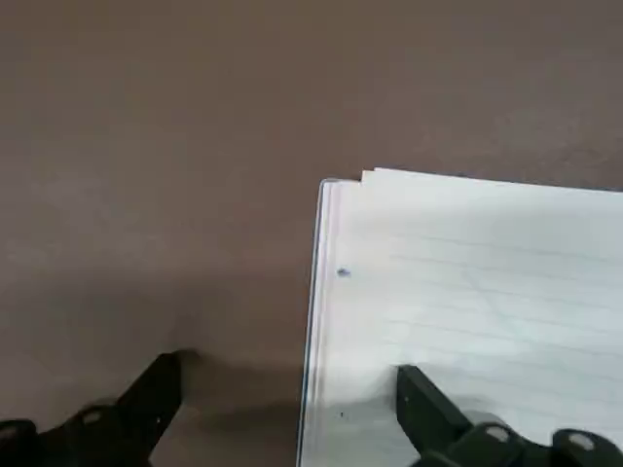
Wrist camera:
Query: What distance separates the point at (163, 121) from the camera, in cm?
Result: 15.2
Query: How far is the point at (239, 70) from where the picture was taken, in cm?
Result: 14.9
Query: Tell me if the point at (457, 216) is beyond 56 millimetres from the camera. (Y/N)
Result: Y
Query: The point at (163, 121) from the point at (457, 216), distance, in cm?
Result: 12.0
